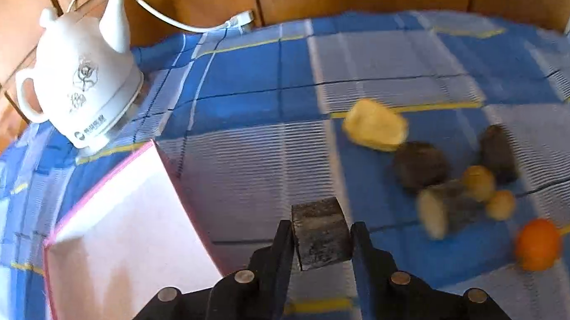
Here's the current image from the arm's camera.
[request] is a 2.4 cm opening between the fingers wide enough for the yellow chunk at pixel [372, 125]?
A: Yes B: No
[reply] B: No
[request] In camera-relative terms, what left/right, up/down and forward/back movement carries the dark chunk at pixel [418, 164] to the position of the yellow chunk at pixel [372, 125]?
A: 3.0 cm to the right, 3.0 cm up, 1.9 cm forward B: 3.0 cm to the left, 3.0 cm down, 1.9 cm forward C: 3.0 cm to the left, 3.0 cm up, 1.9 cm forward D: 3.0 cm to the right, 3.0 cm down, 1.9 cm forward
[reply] C: 3.0 cm to the left, 3.0 cm up, 1.9 cm forward
